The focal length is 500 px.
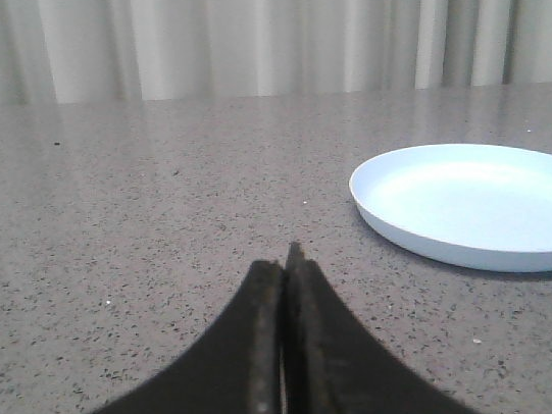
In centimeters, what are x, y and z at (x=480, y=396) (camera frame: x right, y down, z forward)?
(8.3, 7.7, 20.8)

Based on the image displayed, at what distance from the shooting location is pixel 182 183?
0.436m

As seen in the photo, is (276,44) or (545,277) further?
(276,44)

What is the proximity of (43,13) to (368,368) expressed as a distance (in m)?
0.761

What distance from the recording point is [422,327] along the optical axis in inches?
9.74

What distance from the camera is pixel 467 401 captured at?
0.206 metres

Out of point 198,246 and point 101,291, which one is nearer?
point 101,291

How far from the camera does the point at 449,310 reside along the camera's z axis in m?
0.259

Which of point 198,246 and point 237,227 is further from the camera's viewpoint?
point 237,227

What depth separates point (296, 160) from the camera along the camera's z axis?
0.475 metres

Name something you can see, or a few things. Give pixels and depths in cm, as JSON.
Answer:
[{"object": "plate", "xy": [485, 205], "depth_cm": 36.8}]

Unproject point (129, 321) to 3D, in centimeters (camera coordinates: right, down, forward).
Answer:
(-7.6, 5.9, 26.4)

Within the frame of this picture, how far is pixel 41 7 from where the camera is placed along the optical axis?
68.9 cm

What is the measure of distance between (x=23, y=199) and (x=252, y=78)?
410 mm

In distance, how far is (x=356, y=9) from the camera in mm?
696

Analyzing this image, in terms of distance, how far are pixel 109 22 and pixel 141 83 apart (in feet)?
0.306

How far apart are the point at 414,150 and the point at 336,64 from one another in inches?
13.94

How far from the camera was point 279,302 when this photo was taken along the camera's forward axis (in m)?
0.102
